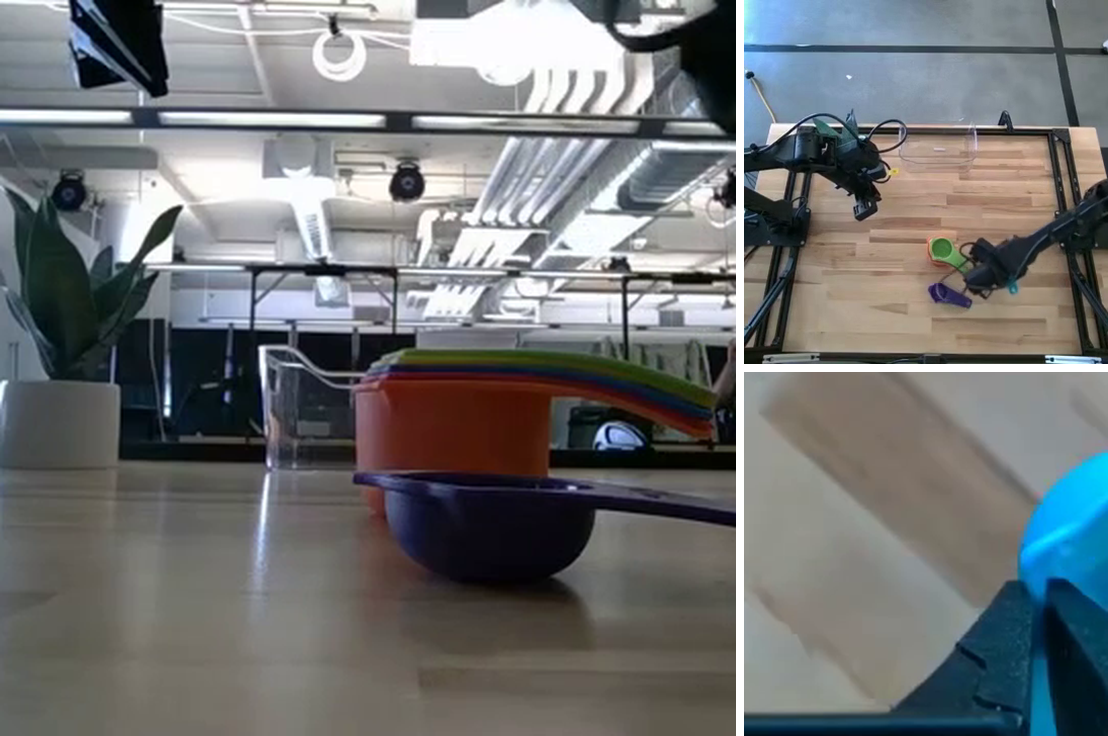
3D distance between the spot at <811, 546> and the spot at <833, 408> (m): 0.047
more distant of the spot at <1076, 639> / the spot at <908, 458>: spot at <908, 458>
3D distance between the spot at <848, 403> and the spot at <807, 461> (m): 0.023
